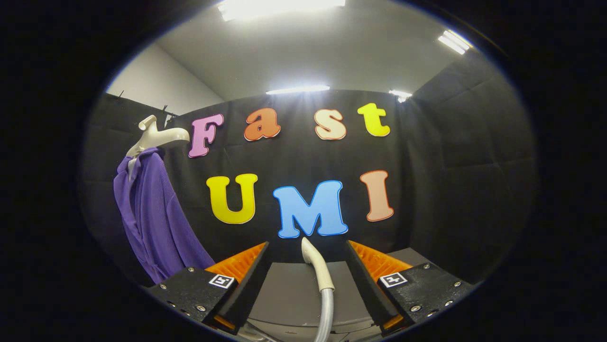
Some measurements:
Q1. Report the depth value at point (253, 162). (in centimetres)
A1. 80.0 centimetres

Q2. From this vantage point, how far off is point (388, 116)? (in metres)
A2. 0.837 metres

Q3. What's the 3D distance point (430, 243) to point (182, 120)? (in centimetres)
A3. 189.5 centimetres

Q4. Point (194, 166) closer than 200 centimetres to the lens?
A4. yes

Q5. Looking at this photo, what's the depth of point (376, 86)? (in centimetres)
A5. 233.2 centimetres

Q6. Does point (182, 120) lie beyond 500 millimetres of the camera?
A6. yes

